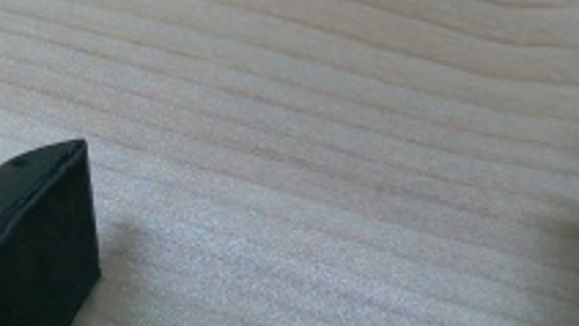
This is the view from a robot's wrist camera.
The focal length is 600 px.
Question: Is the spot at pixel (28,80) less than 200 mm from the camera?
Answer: yes

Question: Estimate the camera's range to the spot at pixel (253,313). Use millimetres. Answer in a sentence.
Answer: The spot at pixel (253,313) lies at roughly 100 mm from the camera.

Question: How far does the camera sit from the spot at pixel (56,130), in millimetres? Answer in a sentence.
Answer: In this image, the depth of the spot at pixel (56,130) is roughly 114 mm.

